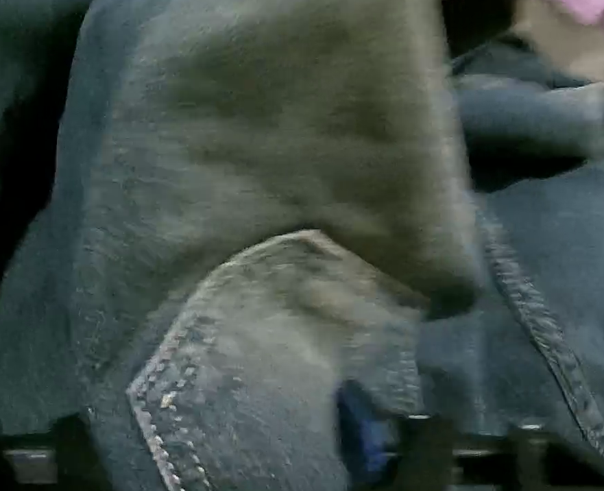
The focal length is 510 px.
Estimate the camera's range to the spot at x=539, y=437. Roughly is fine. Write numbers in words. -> eighty-eight millimetres
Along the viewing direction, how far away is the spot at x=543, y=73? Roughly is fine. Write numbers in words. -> three hundred two millimetres
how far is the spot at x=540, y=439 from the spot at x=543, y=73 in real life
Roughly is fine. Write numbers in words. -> two hundred eighty-seven millimetres
